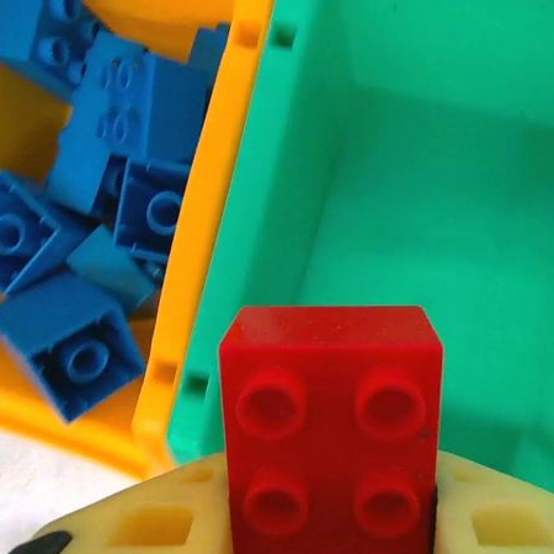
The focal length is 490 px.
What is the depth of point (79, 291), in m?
0.167
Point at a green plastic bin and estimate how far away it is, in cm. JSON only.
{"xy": [502, 165], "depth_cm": 18.2}
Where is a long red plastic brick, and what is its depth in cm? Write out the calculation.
Location: (333, 388)
Edge pixels: (227, 448), (436, 448)
Span in the image = 436 - 227 = 209 px
Physical span ≈ 2.9 cm
Depth = focal length · physical span / span in the image = 490 · 2.9 / 209 = 6.8 cm
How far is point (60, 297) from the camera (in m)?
0.164
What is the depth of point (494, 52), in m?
0.142
